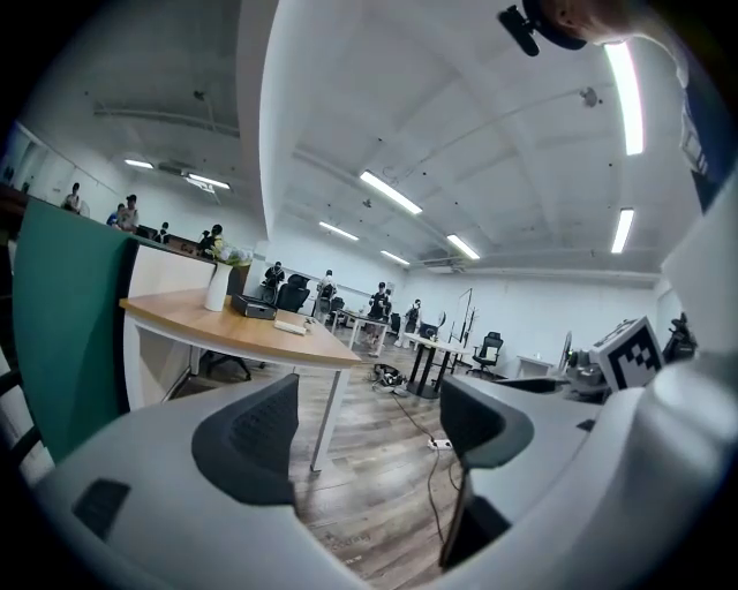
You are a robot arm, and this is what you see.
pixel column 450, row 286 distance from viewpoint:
5.57 meters
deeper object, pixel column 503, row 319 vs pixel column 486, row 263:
Pixel column 486, row 263
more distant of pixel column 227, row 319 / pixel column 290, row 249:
Pixel column 290, row 249
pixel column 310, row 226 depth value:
5.20 meters
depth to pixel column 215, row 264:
0.70 meters
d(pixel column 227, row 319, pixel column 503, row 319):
5.36 meters
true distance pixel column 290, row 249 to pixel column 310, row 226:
1.00 meters
